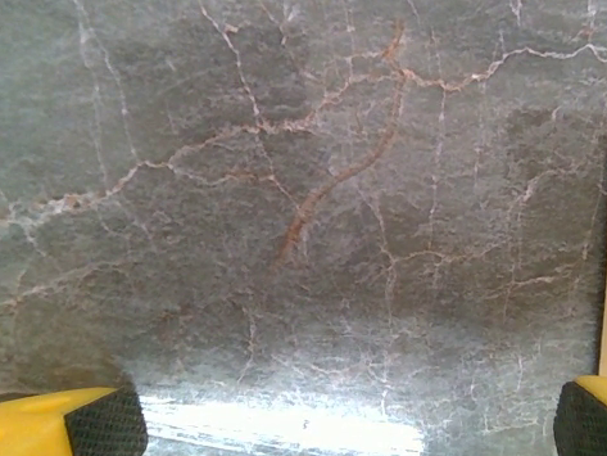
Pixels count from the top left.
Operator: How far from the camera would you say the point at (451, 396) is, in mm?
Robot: Approx. 105mm.
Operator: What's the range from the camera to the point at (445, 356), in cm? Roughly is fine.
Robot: Approx. 10cm.
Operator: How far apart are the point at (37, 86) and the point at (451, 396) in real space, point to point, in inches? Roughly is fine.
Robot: Approx. 4in.
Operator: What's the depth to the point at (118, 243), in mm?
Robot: Approx. 86mm.
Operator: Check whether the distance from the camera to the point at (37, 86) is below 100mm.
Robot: Yep.
